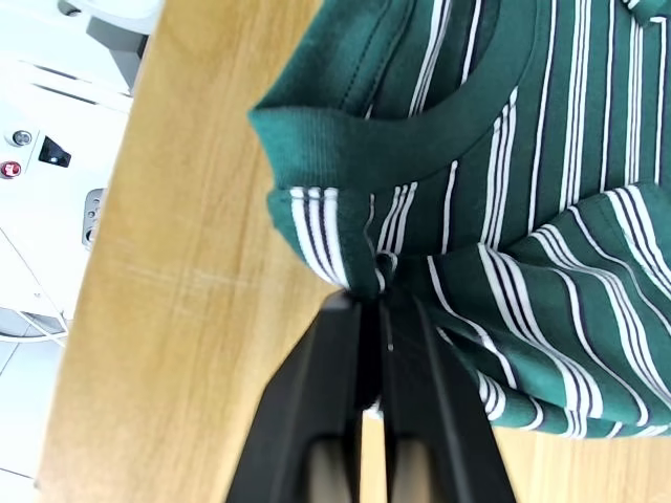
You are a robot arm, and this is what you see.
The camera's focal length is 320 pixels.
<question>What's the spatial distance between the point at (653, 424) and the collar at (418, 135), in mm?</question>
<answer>139 mm</answer>
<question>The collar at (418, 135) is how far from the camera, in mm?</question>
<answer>110 mm</answer>
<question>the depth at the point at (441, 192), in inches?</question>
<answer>4.7 in</answer>
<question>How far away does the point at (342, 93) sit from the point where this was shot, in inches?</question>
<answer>3.6 in</answer>
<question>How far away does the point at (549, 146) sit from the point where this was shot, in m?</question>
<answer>0.138 m</answer>
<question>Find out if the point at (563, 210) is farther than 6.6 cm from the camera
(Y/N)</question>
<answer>Y</answer>
